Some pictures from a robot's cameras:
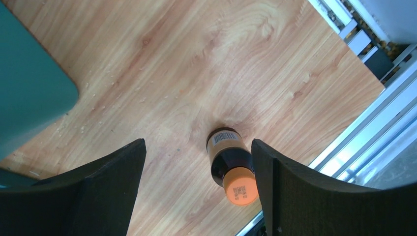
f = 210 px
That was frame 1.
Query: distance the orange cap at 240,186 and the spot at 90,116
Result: 18.7 centimetres
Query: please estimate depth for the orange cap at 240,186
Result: 17.1 centimetres
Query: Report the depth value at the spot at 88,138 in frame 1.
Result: 25.1 centimetres
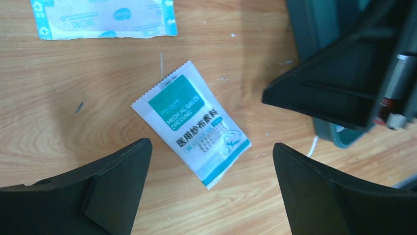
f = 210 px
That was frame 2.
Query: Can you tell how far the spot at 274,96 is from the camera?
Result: 17.5 centimetres
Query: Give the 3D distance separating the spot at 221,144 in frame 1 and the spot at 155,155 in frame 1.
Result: 9.4 centimetres
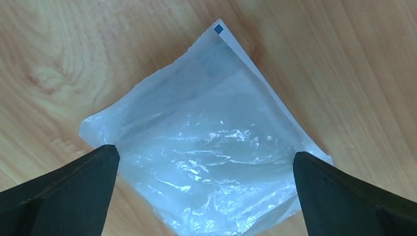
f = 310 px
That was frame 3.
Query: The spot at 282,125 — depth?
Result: 15.1 centimetres
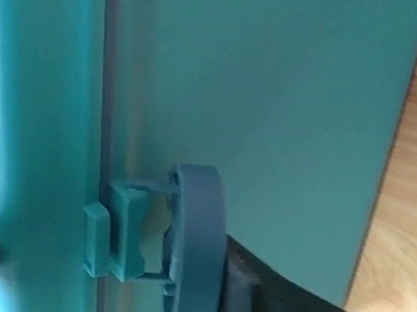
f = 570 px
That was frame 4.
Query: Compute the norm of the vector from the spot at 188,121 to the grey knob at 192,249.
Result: 3.9 centimetres
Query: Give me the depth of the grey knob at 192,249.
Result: 12.2 centimetres
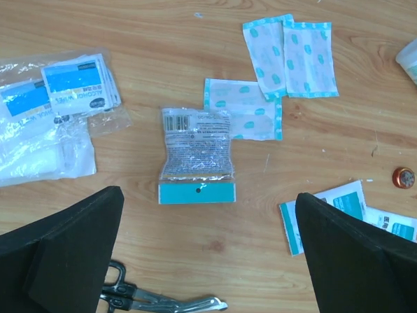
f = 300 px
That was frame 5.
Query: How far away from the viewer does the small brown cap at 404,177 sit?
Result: 35.9 centimetres
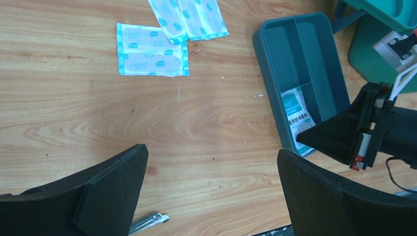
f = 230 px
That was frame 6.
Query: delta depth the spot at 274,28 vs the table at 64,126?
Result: 12.4 centimetres
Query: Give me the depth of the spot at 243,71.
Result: 34.4 centimetres
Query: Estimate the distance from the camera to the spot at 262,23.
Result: 36.4 centimetres
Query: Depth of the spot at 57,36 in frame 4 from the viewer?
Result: 11.6 centimetres
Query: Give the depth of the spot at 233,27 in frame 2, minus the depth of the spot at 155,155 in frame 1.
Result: -7.8 centimetres
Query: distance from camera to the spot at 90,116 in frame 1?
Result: 24.4 centimetres
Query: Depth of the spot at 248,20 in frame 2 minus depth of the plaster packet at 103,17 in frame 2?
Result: 5.0 centimetres
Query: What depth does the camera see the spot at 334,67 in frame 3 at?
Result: 14.4 centimetres
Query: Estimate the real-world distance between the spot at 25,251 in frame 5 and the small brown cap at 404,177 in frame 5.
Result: 40.0 centimetres
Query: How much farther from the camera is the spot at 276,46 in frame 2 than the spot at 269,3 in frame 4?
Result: 5.9 centimetres
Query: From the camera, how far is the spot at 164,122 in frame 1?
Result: 25.3 centimetres
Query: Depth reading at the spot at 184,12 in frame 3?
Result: 13.5 centimetres
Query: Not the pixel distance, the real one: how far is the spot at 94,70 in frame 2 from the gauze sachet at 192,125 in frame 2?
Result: 8.2 centimetres
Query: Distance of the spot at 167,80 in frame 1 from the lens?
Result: 24.0 centimetres
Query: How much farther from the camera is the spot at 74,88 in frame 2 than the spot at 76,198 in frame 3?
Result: 3.8 centimetres
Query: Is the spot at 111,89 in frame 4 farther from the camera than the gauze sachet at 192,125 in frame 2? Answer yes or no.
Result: no
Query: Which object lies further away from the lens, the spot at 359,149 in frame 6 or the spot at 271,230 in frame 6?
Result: the spot at 271,230 in frame 6
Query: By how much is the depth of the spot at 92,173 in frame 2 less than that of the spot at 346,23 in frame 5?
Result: 26.9 centimetres
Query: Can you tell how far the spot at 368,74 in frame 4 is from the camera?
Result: 19.3 centimetres
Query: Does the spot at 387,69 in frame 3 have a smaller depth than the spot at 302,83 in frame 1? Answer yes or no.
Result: yes
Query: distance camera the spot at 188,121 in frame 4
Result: 14.8 centimetres
